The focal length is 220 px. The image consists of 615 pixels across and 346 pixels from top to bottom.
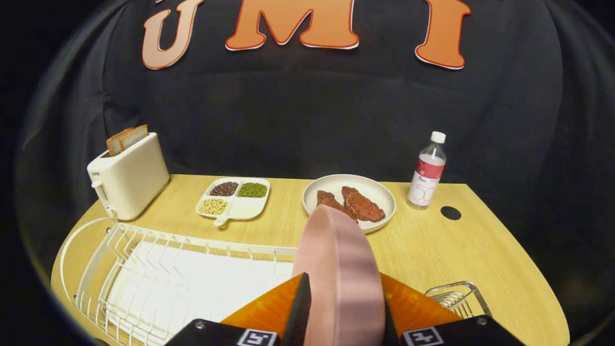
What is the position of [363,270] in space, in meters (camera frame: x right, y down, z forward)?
(0.027, 0.056, 0.099)

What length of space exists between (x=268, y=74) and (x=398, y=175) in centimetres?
48.6

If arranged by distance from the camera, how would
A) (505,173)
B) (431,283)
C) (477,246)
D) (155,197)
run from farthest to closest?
(505,173)
(155,197)
(477,246)
(431,283)

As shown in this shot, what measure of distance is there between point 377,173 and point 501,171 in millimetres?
451

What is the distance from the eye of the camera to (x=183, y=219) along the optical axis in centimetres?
40.5

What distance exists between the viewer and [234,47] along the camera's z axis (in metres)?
0.484

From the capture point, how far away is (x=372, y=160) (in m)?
0.606

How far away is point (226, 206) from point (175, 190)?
7.81 inches

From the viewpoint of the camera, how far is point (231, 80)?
0.536 metres

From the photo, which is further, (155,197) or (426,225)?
(155,197)

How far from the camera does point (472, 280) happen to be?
0.794ft

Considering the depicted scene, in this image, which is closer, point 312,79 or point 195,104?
point 312,79

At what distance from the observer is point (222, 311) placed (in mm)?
220

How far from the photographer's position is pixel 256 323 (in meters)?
0.077

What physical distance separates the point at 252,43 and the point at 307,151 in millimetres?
381

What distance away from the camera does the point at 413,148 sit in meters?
0.571

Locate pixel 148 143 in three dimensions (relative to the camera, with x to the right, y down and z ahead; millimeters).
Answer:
(-394, -87, 442)

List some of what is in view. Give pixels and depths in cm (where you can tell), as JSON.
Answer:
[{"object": "white wire dish rack", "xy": [168, 271]}, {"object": "white toaster", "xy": [127, 177]}, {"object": "wooden table", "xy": [482, 251], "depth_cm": 29.7}, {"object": "wire basket", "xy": [459, 297]}, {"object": "pink plate", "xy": [338, 299], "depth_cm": 8.3}, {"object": "water bottle", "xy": [427, 170]}]
